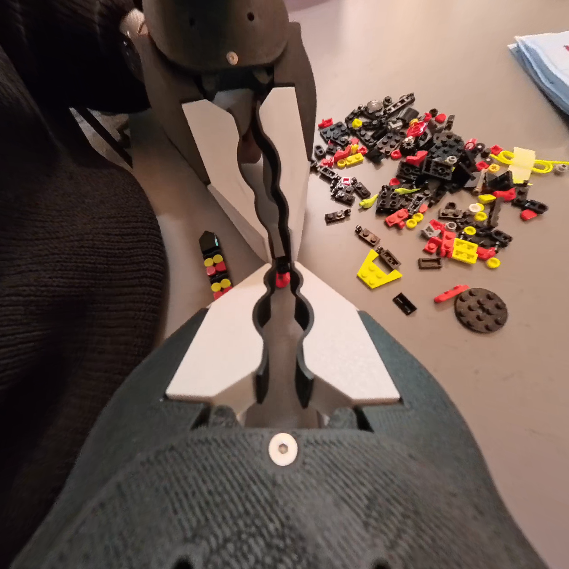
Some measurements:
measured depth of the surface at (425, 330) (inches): 7
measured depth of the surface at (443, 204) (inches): 8
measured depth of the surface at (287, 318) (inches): 7
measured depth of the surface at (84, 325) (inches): 7
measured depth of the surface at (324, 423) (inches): 6
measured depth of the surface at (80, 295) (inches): 6
